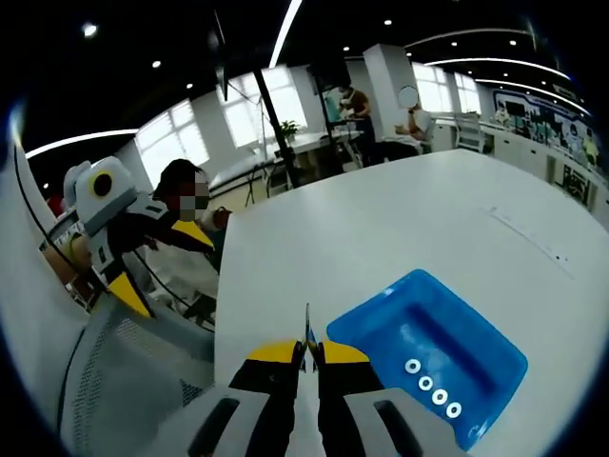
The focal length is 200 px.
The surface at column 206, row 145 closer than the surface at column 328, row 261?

nope

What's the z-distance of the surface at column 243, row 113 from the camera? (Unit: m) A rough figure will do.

3.3 m

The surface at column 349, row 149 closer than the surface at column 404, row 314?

nope

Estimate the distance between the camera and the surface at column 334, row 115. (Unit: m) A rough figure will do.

1.5 m

